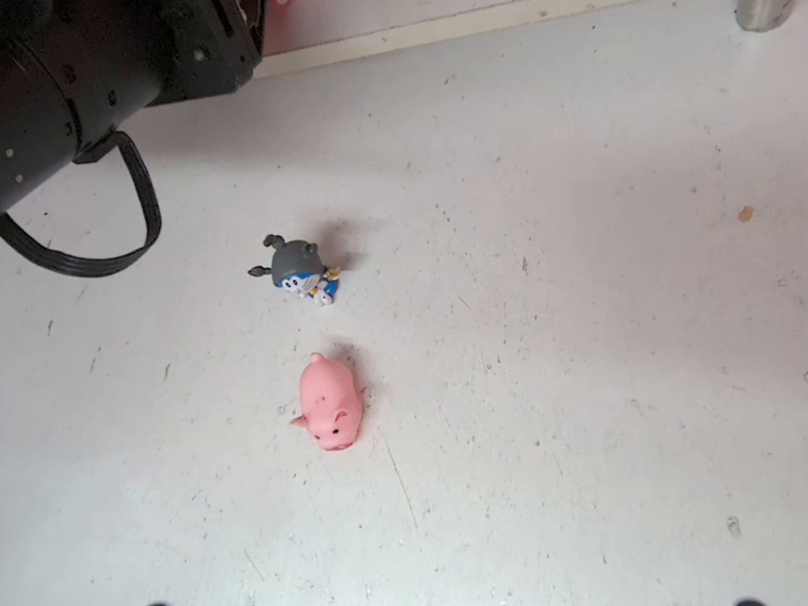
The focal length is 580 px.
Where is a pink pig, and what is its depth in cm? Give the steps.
Pixel: (330, 401)
Edge pixels: (299, 397), (362, 409)
Size in pixels = √((362 − 299)² + (409 − 397)²) = 64 px
Physical size ≈ 3.5 cm
Distance = focal length × physical size / size in pixels = 580 × 3.5 / 64 = 31.7 cm
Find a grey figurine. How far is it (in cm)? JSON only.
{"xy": [295, 268], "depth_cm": 32.7}
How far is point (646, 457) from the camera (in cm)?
28.0
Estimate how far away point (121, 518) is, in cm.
37.8
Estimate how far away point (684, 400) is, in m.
0.280
